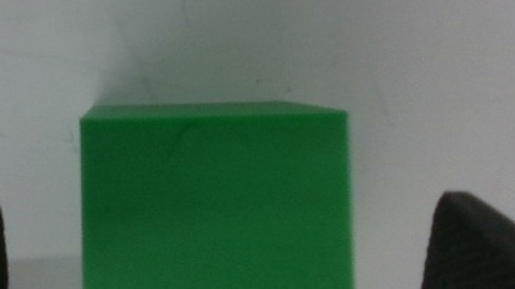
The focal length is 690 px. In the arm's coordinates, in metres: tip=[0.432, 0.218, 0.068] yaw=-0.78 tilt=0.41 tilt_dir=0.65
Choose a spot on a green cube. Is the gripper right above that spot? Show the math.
Green cube: pixel (219, 217)
Where the gripper would land: (206, 233)
Offset right in the image ≈ 0.002 m
Offset up in the image ≈ 0.002 m
Image right, in the arm's axes = (cos(yaw), sin(yaw)) = (cos(-0.78), sin(-0.78)) = (0.711, -0.703)
Image up, in the arm's axes = (-sin(yaw), cos(yaw)) = (0.703, 0.711)
Move = offset right · image right + offset up · image up = 0.002 · (0.711, -0.703) + 0.002 · (0.703, 0.711) = (0.003, 0.000) m
Goal = tip + move = (0.432, 0.218) + (0.003, 0.000) = (0.435, 0.218) m
Distance to move = √(0.003² + 0.000²) = 0.003 m
Lined up (within 0.02 m)? 0.003 < 0.02, so yes
